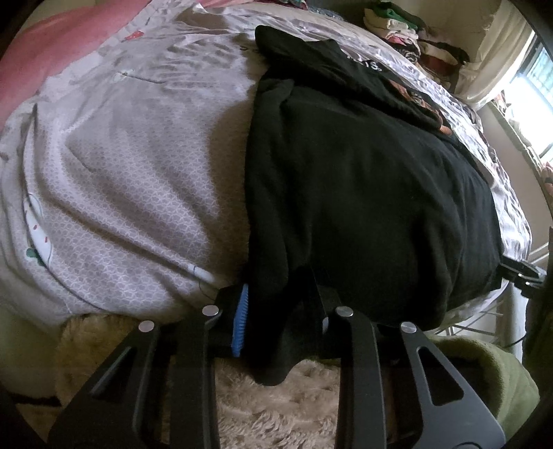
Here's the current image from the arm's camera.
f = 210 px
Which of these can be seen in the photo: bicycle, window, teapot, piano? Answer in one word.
Window
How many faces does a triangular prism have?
Five
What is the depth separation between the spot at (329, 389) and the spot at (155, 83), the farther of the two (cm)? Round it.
~6 cm
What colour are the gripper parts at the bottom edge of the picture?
Black
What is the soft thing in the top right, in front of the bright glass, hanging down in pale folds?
A curtain
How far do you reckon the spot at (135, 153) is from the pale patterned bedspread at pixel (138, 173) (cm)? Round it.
~2 cm
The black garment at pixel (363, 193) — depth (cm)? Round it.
~14 cm
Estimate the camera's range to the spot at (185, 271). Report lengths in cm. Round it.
~10 cm
